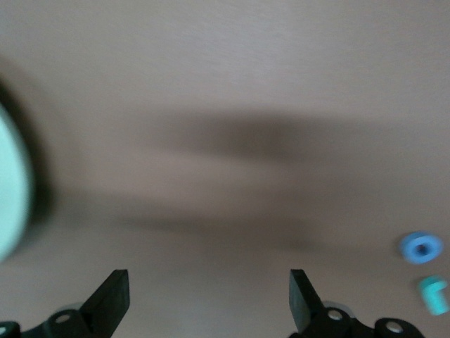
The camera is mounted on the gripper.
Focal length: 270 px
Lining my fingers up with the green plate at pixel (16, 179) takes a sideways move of 5.8 in to the left.
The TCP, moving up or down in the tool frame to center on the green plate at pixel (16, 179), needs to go 2.1 in up.
